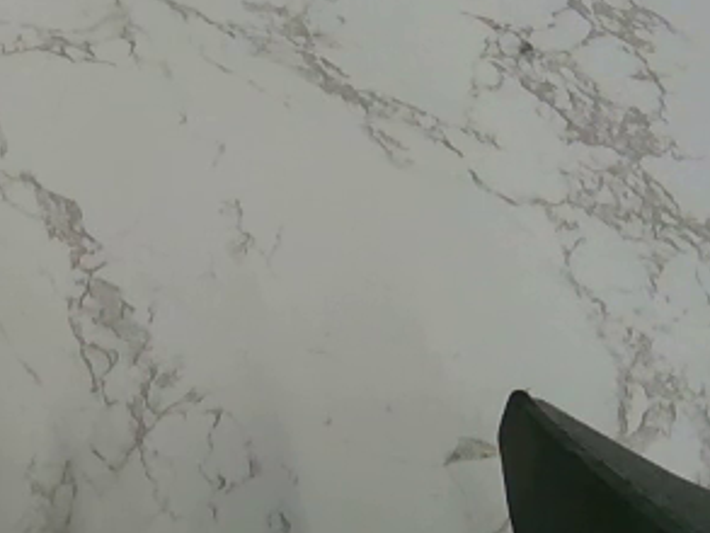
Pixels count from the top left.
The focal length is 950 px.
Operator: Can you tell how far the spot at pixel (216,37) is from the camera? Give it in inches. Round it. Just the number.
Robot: 12
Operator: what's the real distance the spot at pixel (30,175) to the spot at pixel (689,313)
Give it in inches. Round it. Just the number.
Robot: 7
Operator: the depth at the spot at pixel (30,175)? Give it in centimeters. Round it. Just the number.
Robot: 26
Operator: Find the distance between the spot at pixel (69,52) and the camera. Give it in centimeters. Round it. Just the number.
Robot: 29
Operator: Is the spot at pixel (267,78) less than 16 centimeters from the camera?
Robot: No.
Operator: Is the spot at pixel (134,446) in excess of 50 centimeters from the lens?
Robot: No.
